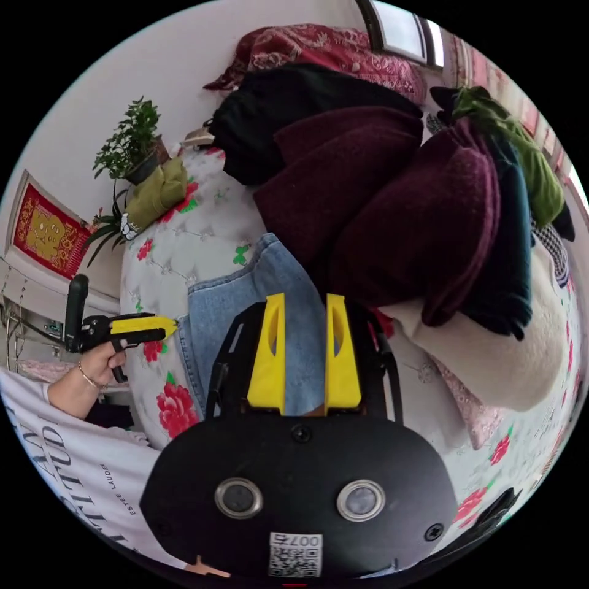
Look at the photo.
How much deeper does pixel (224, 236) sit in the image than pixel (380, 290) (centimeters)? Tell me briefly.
Depth difference is 18.6 centimeters.
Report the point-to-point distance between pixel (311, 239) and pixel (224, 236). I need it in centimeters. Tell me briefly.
Looks like 26.3 centimeters.
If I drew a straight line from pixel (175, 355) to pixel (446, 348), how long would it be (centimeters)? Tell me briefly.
Around 52.3 centimeters.
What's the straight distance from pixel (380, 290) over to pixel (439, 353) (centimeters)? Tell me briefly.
About 13.9 centimeters, straight-line.
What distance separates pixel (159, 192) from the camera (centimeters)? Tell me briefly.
Around 43.2 centimeters.
